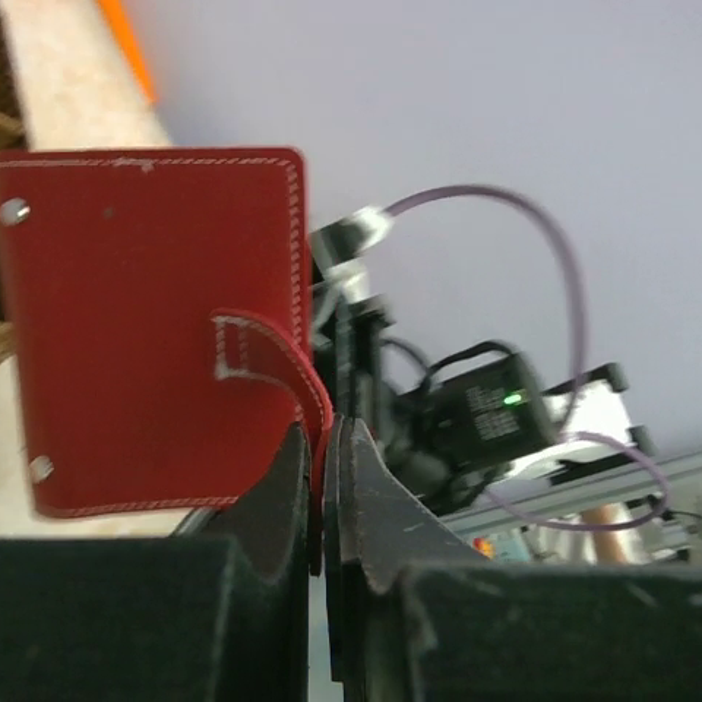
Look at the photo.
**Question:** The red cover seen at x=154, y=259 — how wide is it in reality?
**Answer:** 8.1 centimeters

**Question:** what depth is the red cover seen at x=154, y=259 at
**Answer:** 17.1 centimeters

